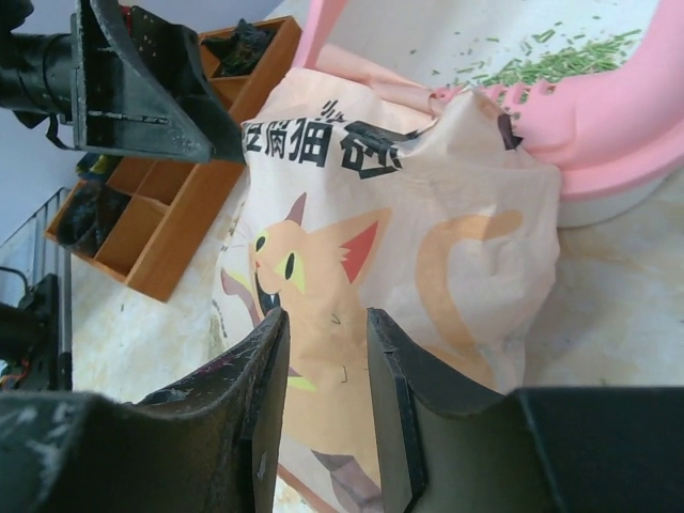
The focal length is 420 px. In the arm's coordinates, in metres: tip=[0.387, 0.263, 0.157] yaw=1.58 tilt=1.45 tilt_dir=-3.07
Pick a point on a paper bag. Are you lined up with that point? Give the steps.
Paper bag: at (400, 211)
Where the gripper would land if lowered straight down: (440, 401)
Gap right in the image ≈ 0.027 m, after correcting for the viewing angle (in raw pixels, the point is left of the landing spot)
Gap up in the image ≈ 0.043 m
Image right, in the arm's axes = (cos(yaw), sin(yaw)) = (cos(1.58), sin(1.58)) = (-0.009, 1.000)
Image up, in the arm's axes = (-sin(yaw), cos(yaw)) = (-1.000, -0.009)
Move = gap right · image right + gap up · image up = 0.027 · (-0.009, 1.000) + 0.043 · (-1.000, -0.009) = (-0.043, 0.027) m
Goal = tip + move = (0.387, 0.263) + (-0.043, 0.027) = (0.344, 0.290) m
Distance to move = √((-0.043)² + 0.027²) = 0.051 m
Lined up (within 0.02 m)? 0.051 ≥ 0.02, so no
